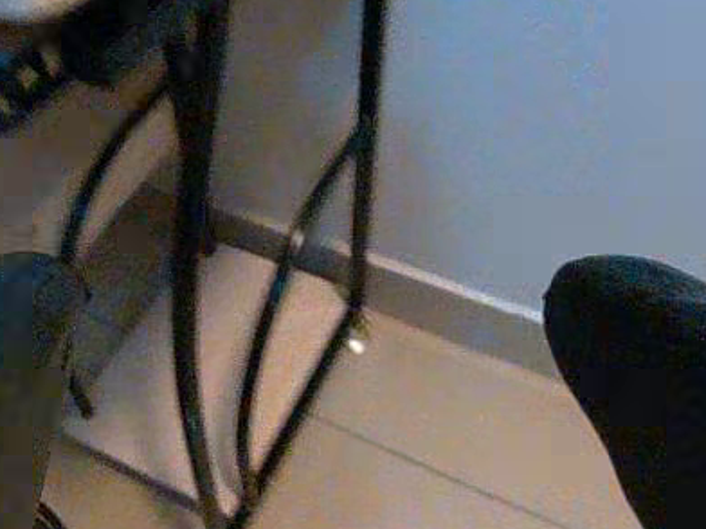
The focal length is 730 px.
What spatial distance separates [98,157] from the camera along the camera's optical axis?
67.9 centimetres

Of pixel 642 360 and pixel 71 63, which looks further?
pixel 71 63

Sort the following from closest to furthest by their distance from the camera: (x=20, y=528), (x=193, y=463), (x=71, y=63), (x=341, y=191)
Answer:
1. (x=20, y=528)
2. (x=71, y=63)
3. (x=193, y=463)
4. (x=341, y=191)

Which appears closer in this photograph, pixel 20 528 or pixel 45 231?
pixel 20 528

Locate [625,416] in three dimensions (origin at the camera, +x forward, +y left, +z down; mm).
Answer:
(93, -32, 18)

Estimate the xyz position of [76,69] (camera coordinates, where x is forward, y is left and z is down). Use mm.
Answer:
(294, 118, -83)

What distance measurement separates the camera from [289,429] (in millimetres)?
853

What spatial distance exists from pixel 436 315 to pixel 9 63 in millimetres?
742

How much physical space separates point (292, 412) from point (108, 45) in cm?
63.1

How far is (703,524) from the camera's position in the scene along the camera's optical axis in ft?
0.263

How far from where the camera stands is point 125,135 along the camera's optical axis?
2.280 ft

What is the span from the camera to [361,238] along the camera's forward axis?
85.6 centimetres

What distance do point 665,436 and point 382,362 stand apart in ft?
2.790

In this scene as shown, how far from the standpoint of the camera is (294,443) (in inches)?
34.41

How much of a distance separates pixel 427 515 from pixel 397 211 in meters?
0.344

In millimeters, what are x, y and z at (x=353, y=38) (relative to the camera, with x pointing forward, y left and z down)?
(712, 0, -224)

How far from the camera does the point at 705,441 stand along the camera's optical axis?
0.079m

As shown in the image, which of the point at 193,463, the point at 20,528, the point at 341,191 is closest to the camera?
the point at 20,528

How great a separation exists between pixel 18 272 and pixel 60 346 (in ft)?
0.035

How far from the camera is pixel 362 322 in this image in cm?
96.4

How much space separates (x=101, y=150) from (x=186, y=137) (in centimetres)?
30.6

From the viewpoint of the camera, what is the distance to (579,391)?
103mm

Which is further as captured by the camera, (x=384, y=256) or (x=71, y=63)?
(x=384, y=256)
